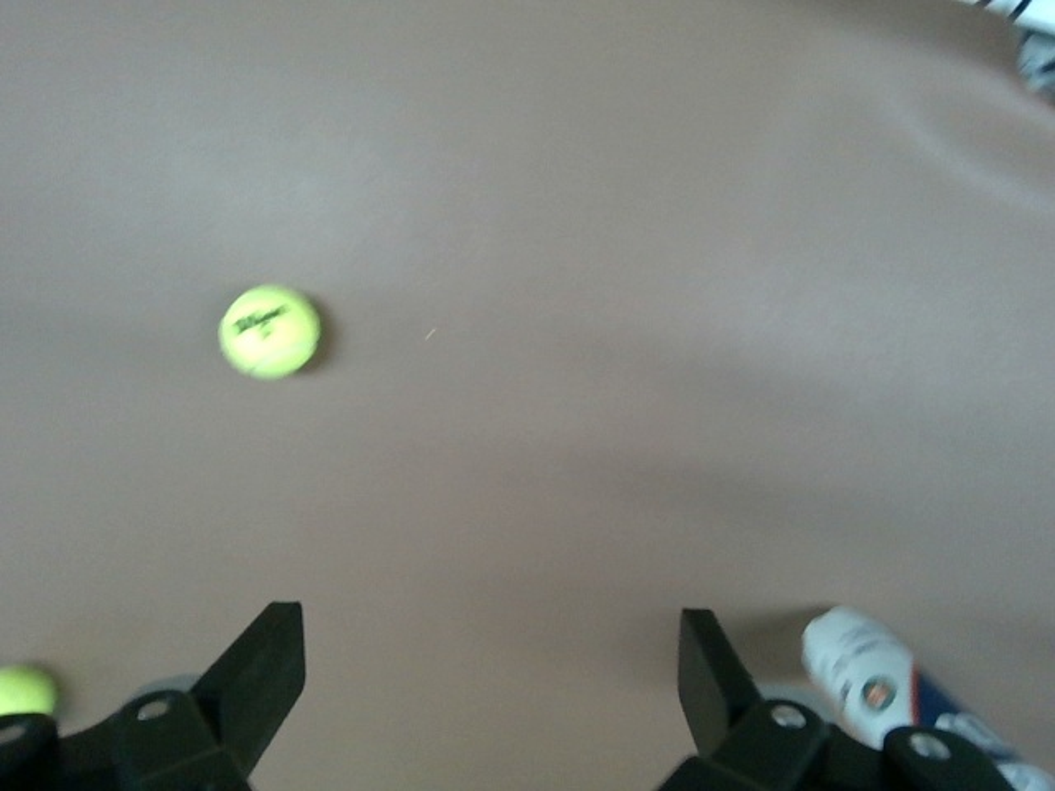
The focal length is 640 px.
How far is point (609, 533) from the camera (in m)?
0.580
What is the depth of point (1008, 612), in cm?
61.4
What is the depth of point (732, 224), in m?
0.533
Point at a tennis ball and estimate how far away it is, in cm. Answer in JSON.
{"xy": [269, 330], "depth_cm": 47.4}
